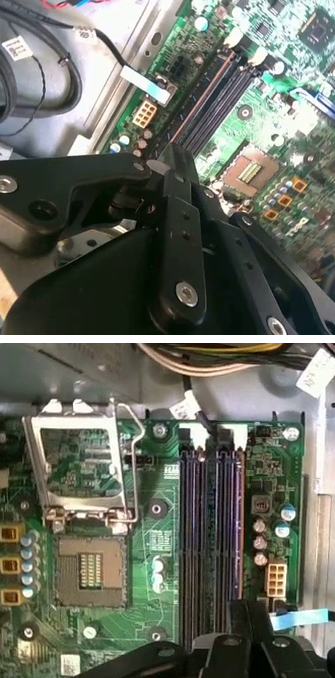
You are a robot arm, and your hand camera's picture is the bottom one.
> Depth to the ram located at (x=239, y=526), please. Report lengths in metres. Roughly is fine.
0.21 m, roughly.
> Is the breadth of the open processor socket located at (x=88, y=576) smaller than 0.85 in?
No.
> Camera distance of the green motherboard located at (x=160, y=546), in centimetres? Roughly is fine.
I'd estimate 23 cm.
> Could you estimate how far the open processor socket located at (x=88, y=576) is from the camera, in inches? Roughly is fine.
Somewhere near 9 in.
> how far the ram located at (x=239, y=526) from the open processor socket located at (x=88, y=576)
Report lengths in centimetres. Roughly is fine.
Estimated: 9 cm.
